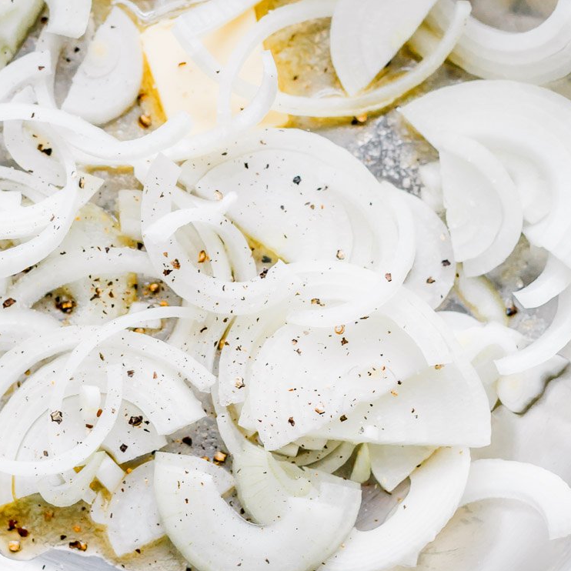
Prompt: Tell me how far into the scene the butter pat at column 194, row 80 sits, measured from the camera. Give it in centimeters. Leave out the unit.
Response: 35.7

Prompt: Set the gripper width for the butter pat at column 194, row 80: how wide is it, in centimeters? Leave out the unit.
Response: 3.4

